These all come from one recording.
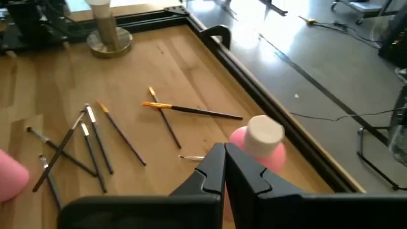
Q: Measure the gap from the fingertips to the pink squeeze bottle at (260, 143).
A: Roughly 0.047 meters.
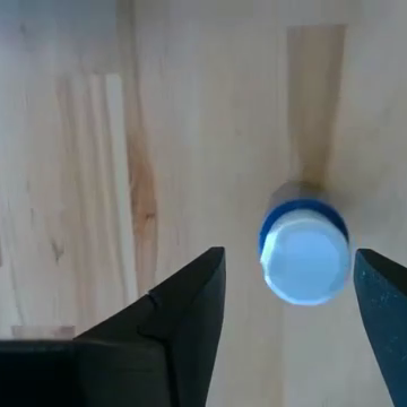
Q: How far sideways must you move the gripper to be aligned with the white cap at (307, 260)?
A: 0.006 meters right, more or less.
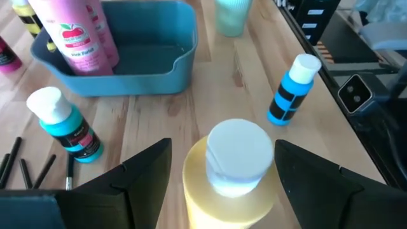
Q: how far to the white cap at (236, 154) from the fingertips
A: Close to 0.032 meters.
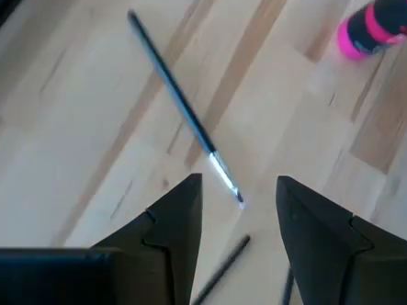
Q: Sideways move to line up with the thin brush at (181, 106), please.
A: Roughly 0.032 meters left for the thin brush at (181, 106).
